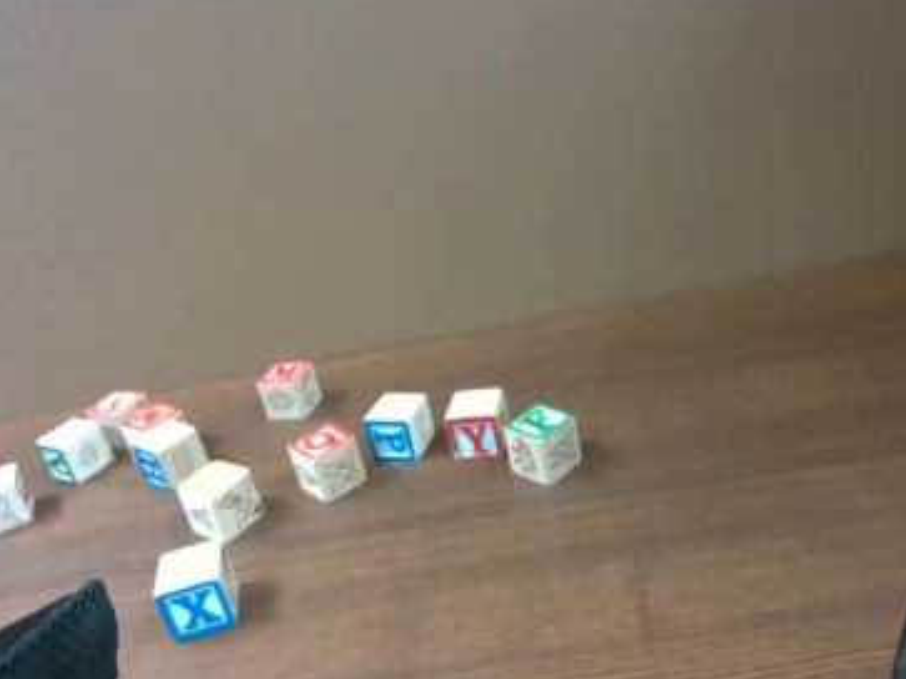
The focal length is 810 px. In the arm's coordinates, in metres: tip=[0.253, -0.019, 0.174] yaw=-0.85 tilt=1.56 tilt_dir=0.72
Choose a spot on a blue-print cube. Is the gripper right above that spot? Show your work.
Blue-print cube: at (195, 580)
Spot straight below the gripper: below the image
Offset right in the image ≈ -0.169 m
Offset up in the image ≈ 0.214 m
Image right, in the arm's axes = (cos(yaw), sin(yaw)) = (cos(-0.85), sin(-0.85)) = (0.660, -0.751)
Image up, in the arm's axes = (-sin(yaw), cos(yaw)) = (0.751, 0.660)
Move = offset right · image right + offset up · image up = -0.169 · (0.660, -0.751) + 0.214 · (0.751, 0.660) = (0.049, 0.268) m
Goal = tip + move = (0.253, -0.019) + (0.049, 0.268) = (0.302, 0.249) m
Distance to move = √(0.049² + 0.268²) = 0.272 m
Lined up (within 0.02 m)? 0.272 ≥ 0.02, so no
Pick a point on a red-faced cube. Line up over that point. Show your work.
Red-faced cube: at (477, 410)
Spot straight below the gripper: below the image
Offset right in the image ≈ -0.043 m
Offset up in the image ≈ 0.331 m
Image right, in the arm's axes = (cos(yaw), sin(yaw)) = (cos(-0.85), sin(-0.85)) = (0.660, -0.751)
Image up, in the arm's axes = (-sin(yaw), cos(yaw)) = (0.751, 0.660)
Move = offset right · image right + offset up · image up = -0.043 · (0.660, -0.751) + 0.331 · (0.751, 0.660) = (0.220, 0.251) m
Goal = tip + move = (0.253, -0.019) + (0.220, 0.251) = (0.473, 0.232) m
Distance to move = √(0.220² + 0.251²) = 0.334 m
Already lined up (within 0.02 m)? 0.334 ≥ 0.02, so no
